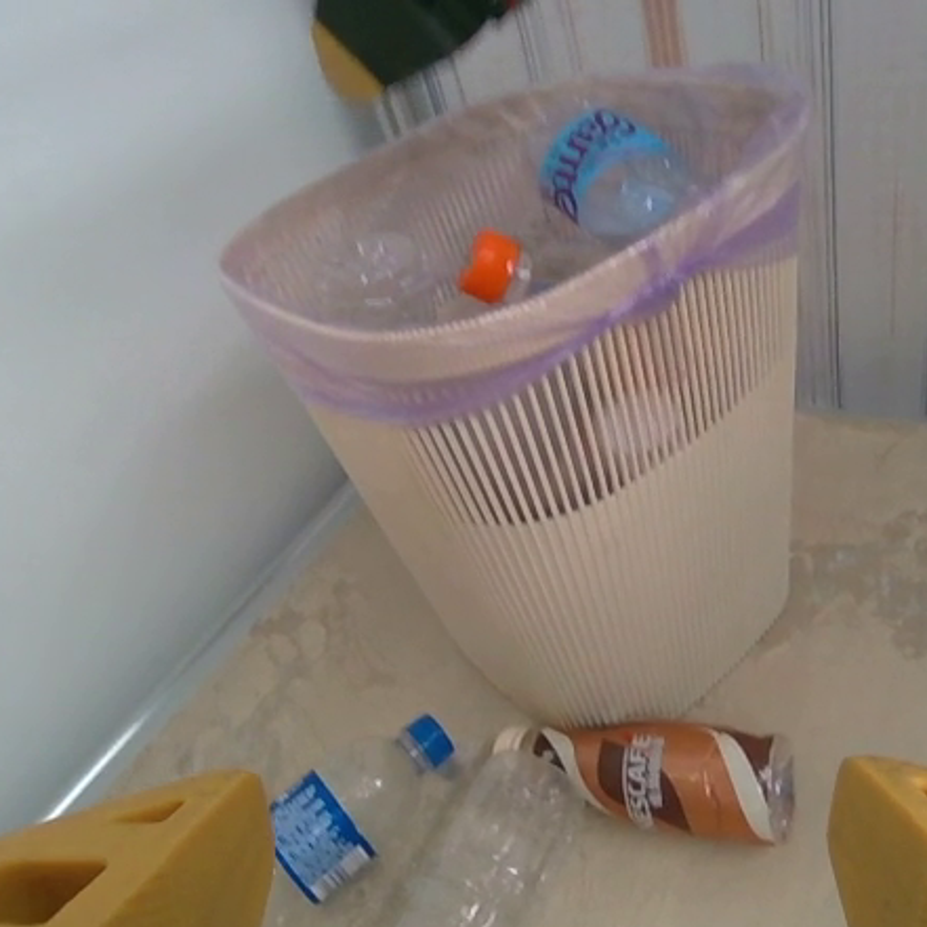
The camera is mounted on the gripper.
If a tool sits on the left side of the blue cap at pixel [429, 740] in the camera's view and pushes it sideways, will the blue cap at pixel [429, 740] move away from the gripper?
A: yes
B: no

B

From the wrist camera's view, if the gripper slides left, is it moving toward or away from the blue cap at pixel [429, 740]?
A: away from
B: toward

B

